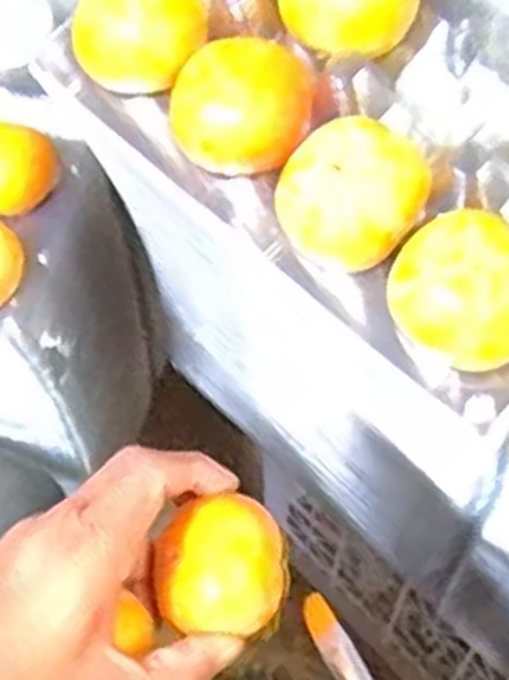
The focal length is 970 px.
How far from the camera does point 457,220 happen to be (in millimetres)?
338

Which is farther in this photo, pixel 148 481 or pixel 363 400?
pixel 363 400

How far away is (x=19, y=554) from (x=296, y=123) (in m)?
0.194

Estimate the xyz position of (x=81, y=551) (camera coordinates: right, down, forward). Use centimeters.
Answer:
(-6.2, 7.6, 34.3)

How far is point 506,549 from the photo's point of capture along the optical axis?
49.6 centimetres

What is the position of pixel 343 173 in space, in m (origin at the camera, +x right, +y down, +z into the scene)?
(0.032, -0.059, 0.351)

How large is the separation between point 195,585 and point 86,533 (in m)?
0.048

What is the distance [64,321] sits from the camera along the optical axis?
2.032ft

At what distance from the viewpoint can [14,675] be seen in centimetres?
33.2

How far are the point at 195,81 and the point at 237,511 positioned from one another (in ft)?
0.543

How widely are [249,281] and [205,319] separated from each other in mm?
54

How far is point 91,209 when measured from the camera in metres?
0.599

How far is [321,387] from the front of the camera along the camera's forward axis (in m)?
0.584

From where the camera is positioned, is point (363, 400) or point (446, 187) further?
point (363, 400)

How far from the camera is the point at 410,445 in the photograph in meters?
0.509

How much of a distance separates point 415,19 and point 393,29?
0.051ft

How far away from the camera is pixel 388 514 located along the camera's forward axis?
614mm

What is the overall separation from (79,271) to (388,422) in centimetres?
22.7

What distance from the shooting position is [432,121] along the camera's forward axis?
0.409 meters

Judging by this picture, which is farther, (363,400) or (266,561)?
(363,400)

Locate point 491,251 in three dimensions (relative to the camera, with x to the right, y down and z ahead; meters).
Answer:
(0.080, -0.030, 0.329)
